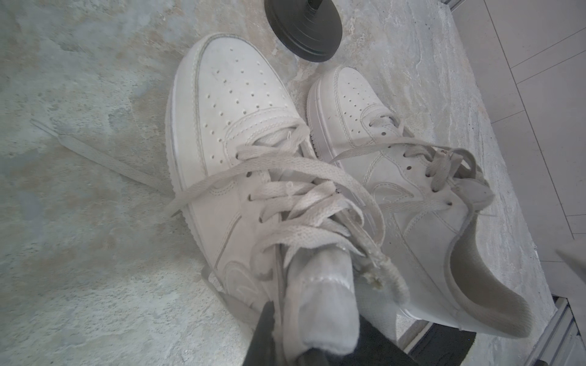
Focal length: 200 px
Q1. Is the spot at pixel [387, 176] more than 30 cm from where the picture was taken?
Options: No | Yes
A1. No

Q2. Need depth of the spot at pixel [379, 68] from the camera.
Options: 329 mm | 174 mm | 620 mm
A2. 329 mm

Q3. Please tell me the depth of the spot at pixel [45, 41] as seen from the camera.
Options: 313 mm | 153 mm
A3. 153 mm

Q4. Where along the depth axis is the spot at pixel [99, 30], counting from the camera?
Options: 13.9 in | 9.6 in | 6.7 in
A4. 6.7 in

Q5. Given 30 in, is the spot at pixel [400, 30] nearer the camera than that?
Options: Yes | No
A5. Yes

